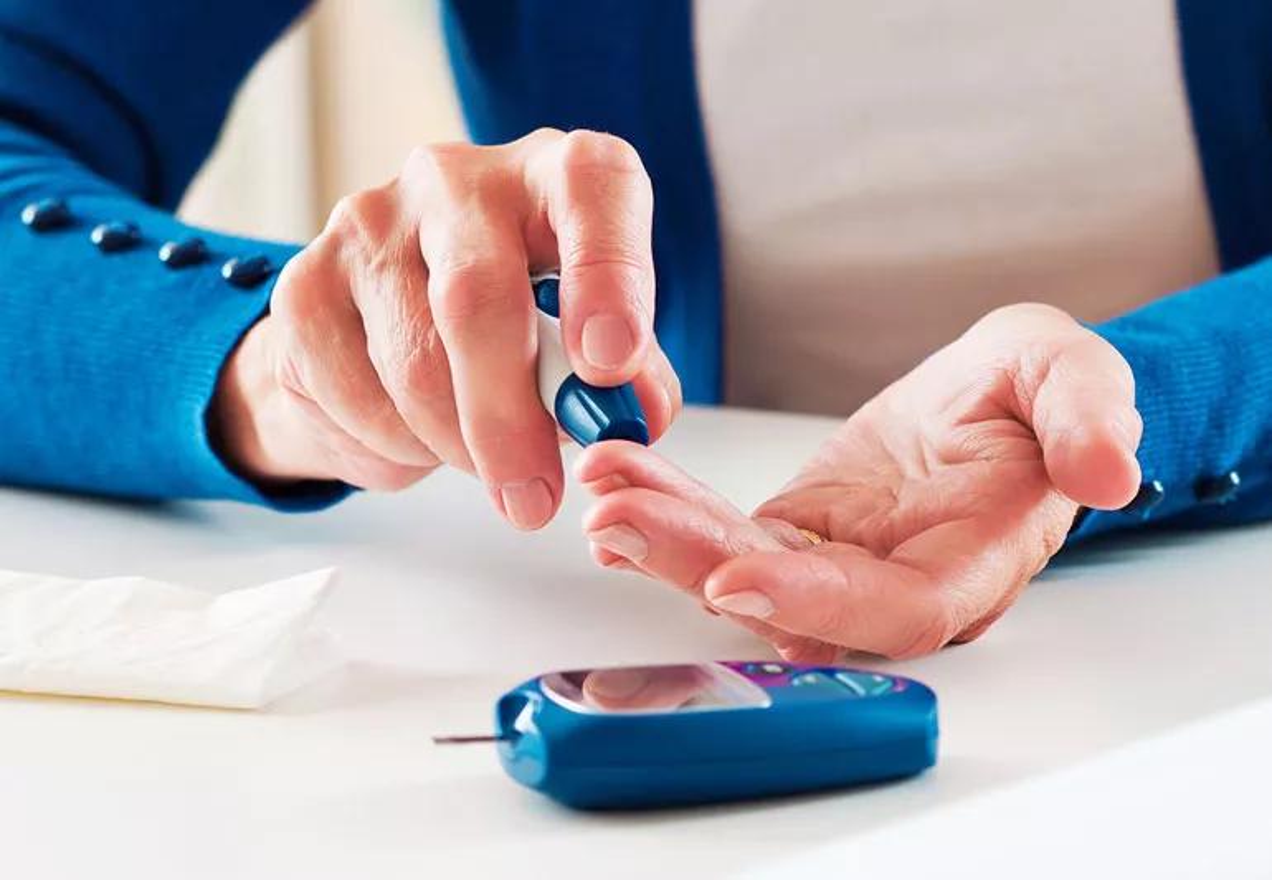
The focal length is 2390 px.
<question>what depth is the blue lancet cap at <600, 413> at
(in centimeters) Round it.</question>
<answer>The blue lancet cap at <600, 413> sits about 53 cm away.</answer>
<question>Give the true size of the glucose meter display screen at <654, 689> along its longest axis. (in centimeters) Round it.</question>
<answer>About 4 cm.</answer>
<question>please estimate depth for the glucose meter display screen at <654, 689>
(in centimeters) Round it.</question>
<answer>46 cm.</answer>
